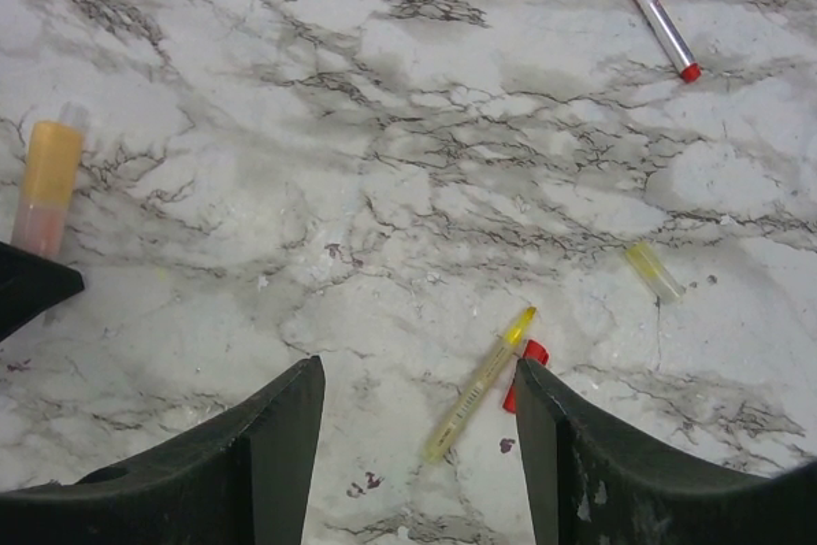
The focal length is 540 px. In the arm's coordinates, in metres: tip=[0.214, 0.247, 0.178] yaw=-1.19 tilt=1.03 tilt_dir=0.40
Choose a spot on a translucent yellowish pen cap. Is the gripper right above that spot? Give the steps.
Translucent yellowish pen cap: pixel (642, 258)
Spot straight below the gripper: (437, 380)
Error right in the picture ≈ 0.120 m
Error up in the picture ≈ 0.068 m
Picture right, in the arm's axes = (cos(yaw), sin(yaw)) = (cos(-1.19), sin(-1.19)) = (0.372, -0.928)
Picture up, in the arm's axes = (-sin(yaw), cos(yaw)) = (0.928, 0.372)
Move = error right · picture right + error up · picture up = 0.120 · (0.372, -0.928) + 0.068 · (0.928, 0.372) = (0.108, -0.086) m
Goal = tip + move = (0.214, 0.247) + (0.108, -0.086) = (0.322, 0.161) m
Length of the move = √(0.108² + (-0.086)²) = 0.138 m
Lined up (within 0.02 m)? 0.138 ≥ 0.02, so no
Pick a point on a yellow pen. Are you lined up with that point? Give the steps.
Yellow pen: pixel (490, 370)
Spot straight below the gripper: (437, 380)
Error right in the picture ≈ 0.030 m
Error up in the picture ≈ 0.005 m
Picture right, in the arm's axes = (cos(yaw), sin(yaw)) = (cos(-1.19), sin(-1.19)) = (0.372, -0.928)
Picture up, in the arm's axes = (-sin(yaw), cos(yaw)) = (0.928, 0.372)
Move = error right · picture right + error up · picture up = 0.030 · (0.372, -0.928) + 0.005 · (0.928, 0.372) = (0.016, -0.026) m
Goal = tip + move = (0.214, 0.247) + (0.016, -0.026) = (0.230, 0.221) m
Length of the move = √(0.016² + (-0.026)²) = 0.031 m
Lined up (within 0.02 m)? 0.031 ≥ 0.02, so no
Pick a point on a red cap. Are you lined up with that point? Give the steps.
Red cap: pixel (690, 73)
Spot straight below the gripper: (437, 380)
Error right in the picture ≈ 0.155 m
Error up in the picture ≈ 0.180 m
Picture right, in the arm's axes = (cos(yaw), sin(yaw)) = (cos(-1.19), sin(-1.19)) = (0.372, -0.928)
Picture up, in the arm's axes = (-sin(yaw), cos(yaw)) = (0.928, 0.372)
Move = error right · picture right + error up · picture up = 0.155 · (0.372, -0.928) + 0.180 · (0.928, 0.372) = (0.225, -0.077) m
Goal = tip + move = (0.214, 0.247) + (0.225, -0.077) = (0.439, 0.170) m
Length of the move = √(0.225² + (-0.077)²) = 0.238 m
Lined up (within 0.02 m)? 0.238 ≥ 0.02, so no
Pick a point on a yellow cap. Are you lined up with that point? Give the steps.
Yellow cap: pixel (55, 144)
Spot straight below the gripper: (437, 380)
Error right in the picture ≈ -0.205 m
Error up in the picture ≈ 0.128 m
Picture right, in the arm's axes = (cos(yaw), sin(yaw)) = (cos(-1.19), sin(-1.19)) = (0.372, -0.928)
Picture up, in the arm's axes = (-sin(yaw), cos(yaw)) = (0.928, 0.372)
Move = error right · picture right + error up · picture up = -0.205 · (0.372, -0.928) + 0.128 · (0.928, 0.372) = (0.043, 0.238) m
Goal = tip + move = (0.214, 0.247) + (0.043, 0.238) = (0.257, 0.485) m
Length of the move = √(0.043² + 0.238²) = 0.242 m
Lined up (within 0.02 m)? 0.242 ≥ 0.02, so no
